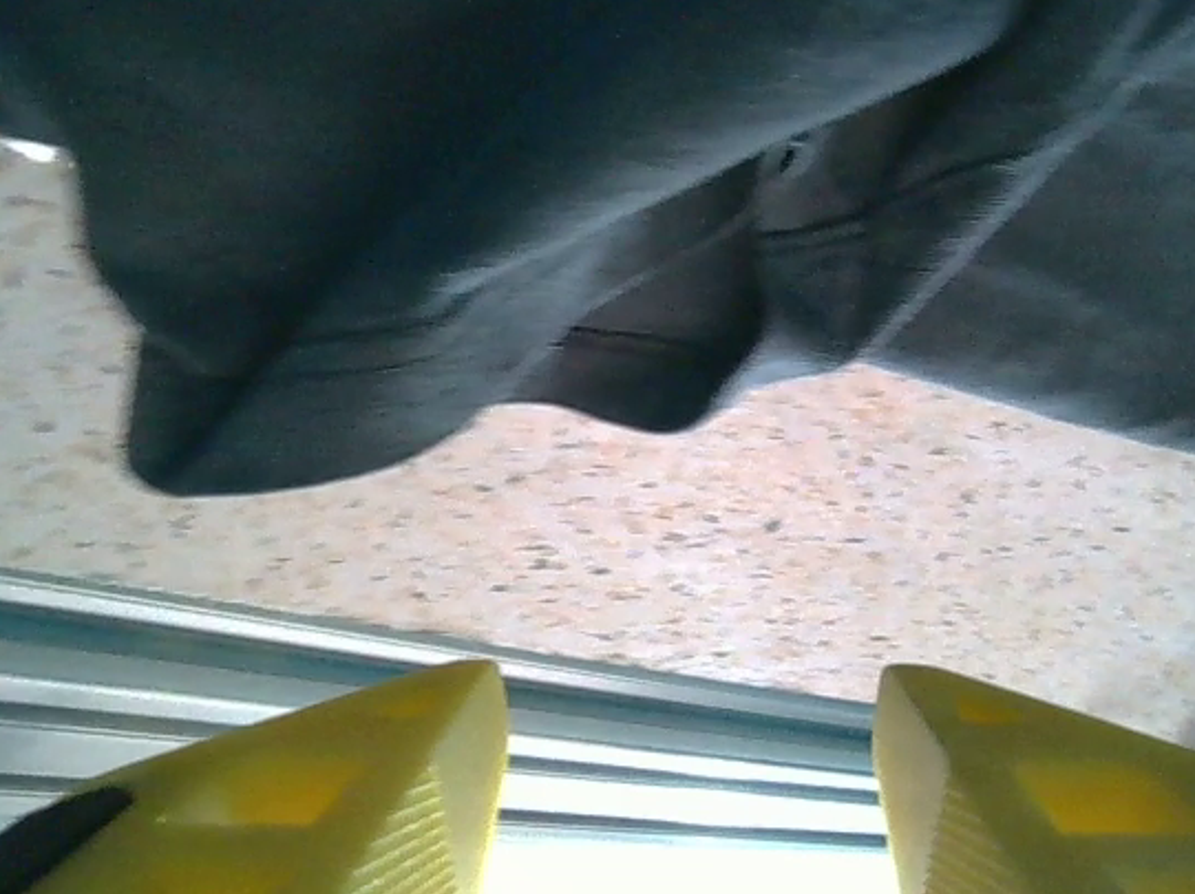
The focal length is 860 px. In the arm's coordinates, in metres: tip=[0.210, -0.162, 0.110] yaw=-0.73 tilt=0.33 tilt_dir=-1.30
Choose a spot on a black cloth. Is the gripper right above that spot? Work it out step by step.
Black cloth: pixel (626, 142)
Spot straight below the gripper: (564, 306)
Error right in the image ~ 0.009 m
Error up in the image ~ 0.038 m
Image right, in the arm's axes = (cos(yaw), sin(yaw)) = (cos(-0.73), sin(-0.73)) = (0.745, -0.667)
Image up, in the arm's axes = (-sin(yaw), cos(yaw)) = (0.667, 0.745)
Move = error right * image right + error up * image up = 0.009 * (0.745, -0.667) + 0.038 * (0.667, 0.745) = (0.032, 0.022) m
New position = tip + move = (0.210, -0.162) + (0.032, 0.022) = (0.242, -0.140) m
Length of the move = sqrt(0.032**2 + 0.022**2) = 0.039 m
Lined up (within 0.02 m)? 0.039 >= 0.02, so no
